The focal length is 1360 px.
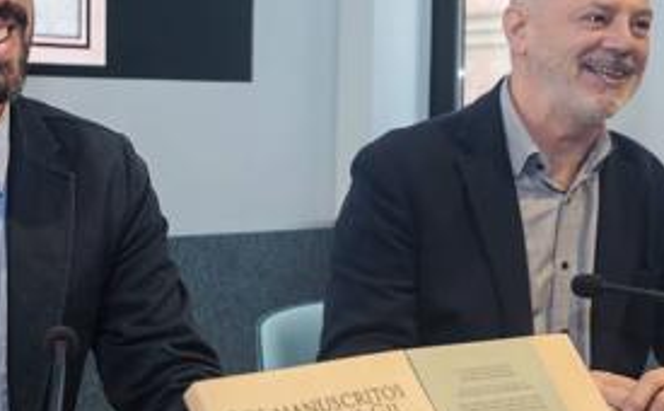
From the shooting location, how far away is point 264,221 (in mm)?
3077

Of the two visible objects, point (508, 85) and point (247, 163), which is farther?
point (247, 163)

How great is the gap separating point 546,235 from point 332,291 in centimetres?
34

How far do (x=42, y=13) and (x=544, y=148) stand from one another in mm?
1106

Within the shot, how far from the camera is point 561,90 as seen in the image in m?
2.07

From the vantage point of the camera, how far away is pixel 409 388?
2.66 ft

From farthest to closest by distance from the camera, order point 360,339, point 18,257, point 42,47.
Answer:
point 42,47 → point 360,339 → point 18,257

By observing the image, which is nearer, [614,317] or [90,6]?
[614,317]

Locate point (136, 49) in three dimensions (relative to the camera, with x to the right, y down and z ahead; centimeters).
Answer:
(-41, -32, 284)

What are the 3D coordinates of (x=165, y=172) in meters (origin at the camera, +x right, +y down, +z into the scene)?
(-0.35, -0.07, 2.87)

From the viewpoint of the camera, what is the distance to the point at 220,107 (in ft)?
9.78

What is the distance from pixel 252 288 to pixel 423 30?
2.62ft

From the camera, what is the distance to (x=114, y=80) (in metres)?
2.80

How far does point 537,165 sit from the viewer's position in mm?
2057

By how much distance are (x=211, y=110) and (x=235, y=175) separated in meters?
0.16

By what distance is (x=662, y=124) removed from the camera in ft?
8.54

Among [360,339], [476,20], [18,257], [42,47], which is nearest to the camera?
[18,257]

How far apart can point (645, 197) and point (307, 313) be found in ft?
1.80

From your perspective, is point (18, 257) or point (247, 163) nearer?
point (18, 257)

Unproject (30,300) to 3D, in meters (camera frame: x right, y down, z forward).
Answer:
(-0.32, 0.10, 1.45)

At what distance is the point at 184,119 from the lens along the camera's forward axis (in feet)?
9.58

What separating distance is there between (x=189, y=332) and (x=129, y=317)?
2.9 inches

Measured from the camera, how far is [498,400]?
85 centimetres
